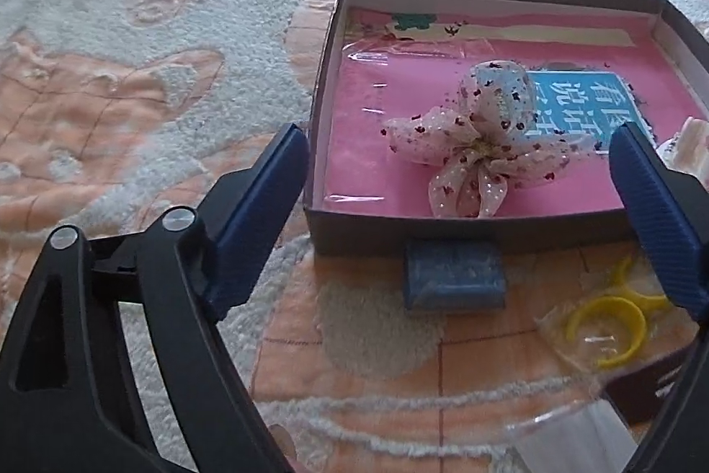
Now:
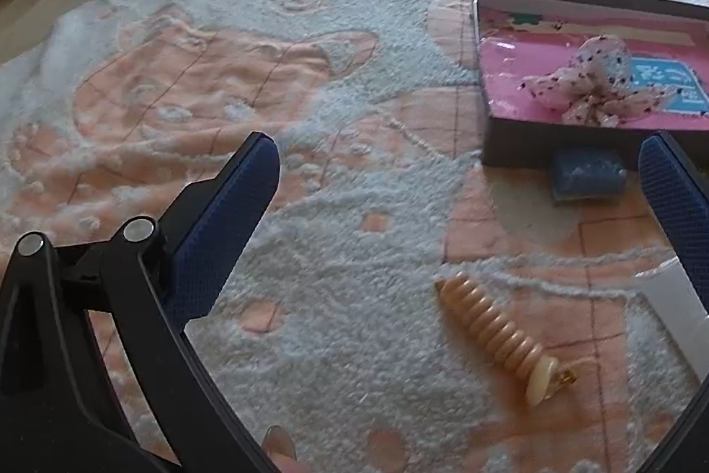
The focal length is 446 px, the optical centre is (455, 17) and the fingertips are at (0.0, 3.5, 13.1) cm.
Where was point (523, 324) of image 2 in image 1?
out of view
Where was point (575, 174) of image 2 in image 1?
[429, 288]
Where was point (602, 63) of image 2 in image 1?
[491, 101]
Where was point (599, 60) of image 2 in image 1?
[488, 95]
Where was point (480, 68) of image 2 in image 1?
[324, 114]
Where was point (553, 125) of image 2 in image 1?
[397, 219]
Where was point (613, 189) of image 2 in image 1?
[486, 303]
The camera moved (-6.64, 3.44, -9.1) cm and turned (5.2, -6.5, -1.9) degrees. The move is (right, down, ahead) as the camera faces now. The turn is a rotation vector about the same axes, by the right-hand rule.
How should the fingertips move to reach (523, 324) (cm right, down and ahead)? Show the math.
Same point in image 1: out of view, so can't triangulate
Estimated depth: about 16.6 cm
Right of the camera: about 3.1 cm
Down from the camera: about 14.0 cm
Offset = (right, down, depth) - fingertips = (3.1, 14.0, 16.6) - (0.0, 3.5, 13.1) = (3.1, 10.5, 3.5) cm
Between the fingers? no
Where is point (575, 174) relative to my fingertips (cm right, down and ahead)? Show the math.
Same point in image 1: (429, 288)
Lens distortion: too large to triangulate
Estimated depth: about 23.4 cm
Right of the camera: about 6.8 cm
Down from the camera: about 8.9 cm
Offset = (right, down, depth) - fingertips = (6.8, 8.9, 23.4) - (0.0, 3.5, 13.1) = (6.8, 5.4, 10.3) cm
Between the fingers? no
